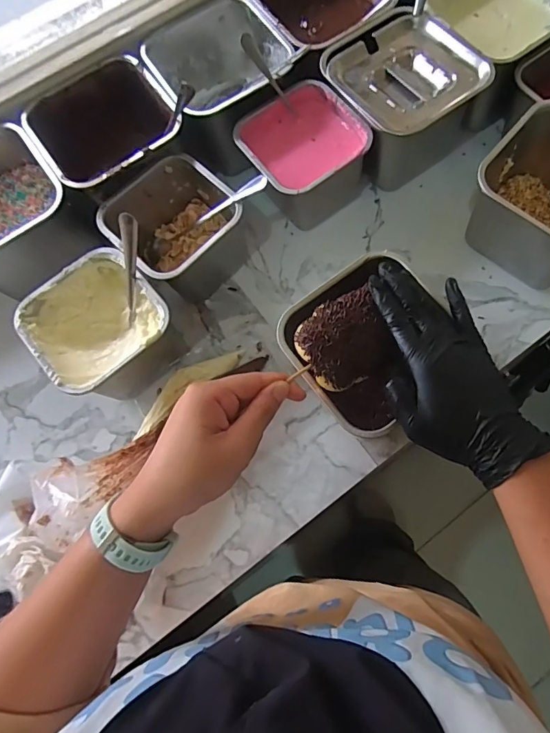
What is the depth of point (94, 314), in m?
0.413
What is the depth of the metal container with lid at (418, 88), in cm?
51.6
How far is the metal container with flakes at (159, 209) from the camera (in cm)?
49.1
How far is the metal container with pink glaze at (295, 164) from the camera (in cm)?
50.9
